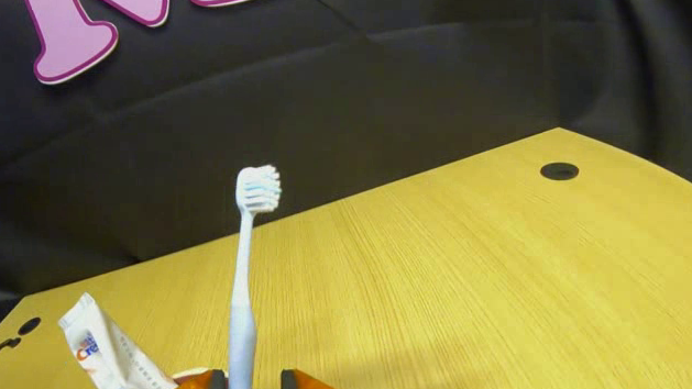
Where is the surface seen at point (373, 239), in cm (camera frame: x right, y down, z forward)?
(3.1, 5.4, 38.2)

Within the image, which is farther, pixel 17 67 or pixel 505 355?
pixel 17 67

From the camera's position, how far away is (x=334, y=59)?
0.389 m

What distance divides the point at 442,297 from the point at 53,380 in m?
0.427

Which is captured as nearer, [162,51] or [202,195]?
[162,51]

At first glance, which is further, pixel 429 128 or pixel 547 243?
pixel 429 128

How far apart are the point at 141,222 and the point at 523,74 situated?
0.618m

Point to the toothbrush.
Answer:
[243,299]

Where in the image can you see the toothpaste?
[111,362]

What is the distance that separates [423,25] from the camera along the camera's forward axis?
15.47 inches

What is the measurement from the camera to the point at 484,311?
9.40 inches

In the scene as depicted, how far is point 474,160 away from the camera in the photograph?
492 mm

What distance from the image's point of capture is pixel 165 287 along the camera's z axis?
0.397 meters

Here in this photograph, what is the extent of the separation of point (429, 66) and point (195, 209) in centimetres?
38.1

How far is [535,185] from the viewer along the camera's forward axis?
0.381 metres

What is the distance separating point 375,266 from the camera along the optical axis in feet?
1.094

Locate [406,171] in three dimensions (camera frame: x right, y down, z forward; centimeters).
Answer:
(8.7, -3.6, 49.8)

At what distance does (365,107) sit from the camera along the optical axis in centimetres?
43.0

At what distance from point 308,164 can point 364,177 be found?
0.083 metres
